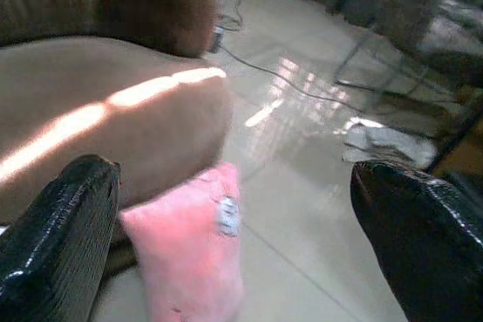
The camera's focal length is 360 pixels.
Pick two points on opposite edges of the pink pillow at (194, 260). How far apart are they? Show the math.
True size ~ 20.0 cm
Edge pixels: (142, 275), (239, 249)
Size in the image = sqrt((239 - 142)**2 + (275 - 249)**2) = 100 px
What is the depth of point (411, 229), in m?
0.08
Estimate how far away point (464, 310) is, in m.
0.06
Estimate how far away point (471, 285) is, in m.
0.06
